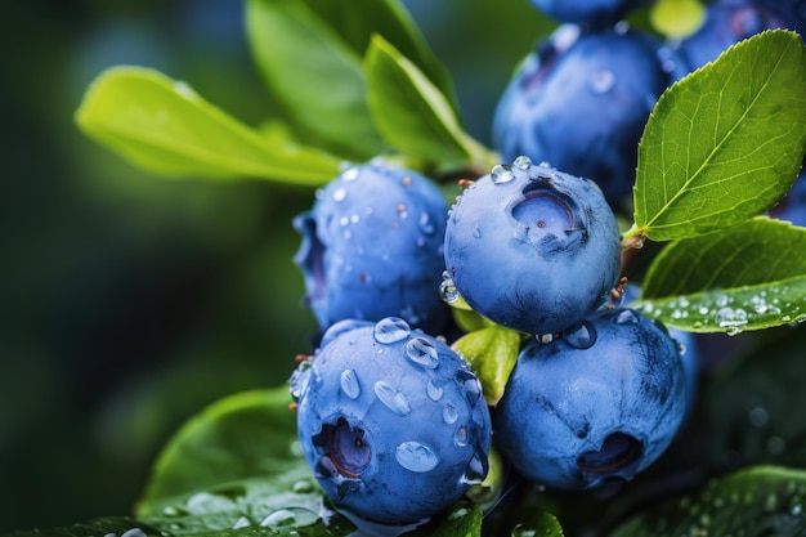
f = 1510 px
From the look of it, the blueberry at (392, 421) is 10.5 cm from the camera.
Between point (770, 166) and the leaf with water droplet at (189, 131), the one that comes first in depth is point (770, 166).
For point (156, 152) versus point (340, 443), the deeper object is point (156, 152).
The distance from the camera to point (277, 47) comes out to 14.8 cm.
Straight-line distance, the blueberry at (392, 421) to the leaf with water droplet at (189, 131): 4.5 cm.
